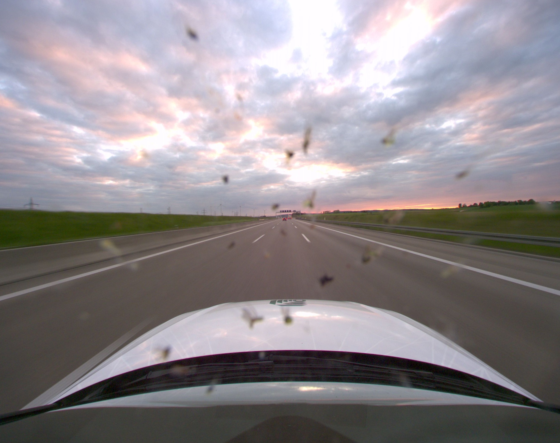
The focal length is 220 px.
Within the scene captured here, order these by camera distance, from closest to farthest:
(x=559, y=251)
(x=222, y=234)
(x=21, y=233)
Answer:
(x=559, y=251) < (x=222, y=234) < (x=21, y=233)

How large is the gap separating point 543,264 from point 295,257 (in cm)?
734

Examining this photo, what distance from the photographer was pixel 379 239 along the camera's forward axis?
13625 millimetres

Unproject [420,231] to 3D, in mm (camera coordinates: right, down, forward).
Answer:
(9519, 676, 14784)

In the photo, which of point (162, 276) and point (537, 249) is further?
point (537, 249)

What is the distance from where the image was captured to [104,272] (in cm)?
658

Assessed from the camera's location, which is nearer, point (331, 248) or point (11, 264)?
point (11, 264)

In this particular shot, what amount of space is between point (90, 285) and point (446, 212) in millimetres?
21520

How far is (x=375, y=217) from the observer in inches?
1182

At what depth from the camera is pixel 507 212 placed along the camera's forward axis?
39.7ft

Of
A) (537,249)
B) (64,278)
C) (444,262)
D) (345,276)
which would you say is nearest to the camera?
(345,276)

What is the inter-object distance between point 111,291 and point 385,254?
8.64 meters

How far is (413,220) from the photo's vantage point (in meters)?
20.6

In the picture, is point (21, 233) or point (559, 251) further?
point (21, 233)

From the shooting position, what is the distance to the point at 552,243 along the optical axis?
7.04m

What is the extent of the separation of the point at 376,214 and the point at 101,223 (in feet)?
142

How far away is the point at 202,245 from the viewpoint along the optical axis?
42.0 ft

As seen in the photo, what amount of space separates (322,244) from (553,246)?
853 centimetres

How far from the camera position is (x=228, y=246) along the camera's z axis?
479 inches

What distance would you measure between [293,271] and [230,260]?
273cm

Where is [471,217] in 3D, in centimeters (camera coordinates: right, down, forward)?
(1294, -30, 1468)

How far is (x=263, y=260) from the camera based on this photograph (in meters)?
7.74

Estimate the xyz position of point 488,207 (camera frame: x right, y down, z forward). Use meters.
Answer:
(12.84, -0.85, 13.33)
